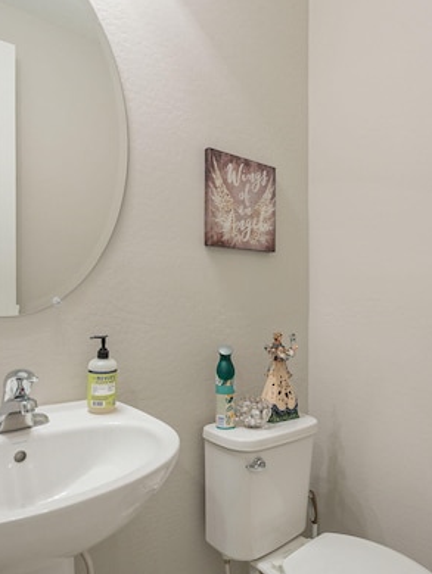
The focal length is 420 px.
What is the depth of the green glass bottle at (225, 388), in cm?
123.8
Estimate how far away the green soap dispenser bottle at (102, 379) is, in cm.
97.3
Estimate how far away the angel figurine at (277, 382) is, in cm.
130.5
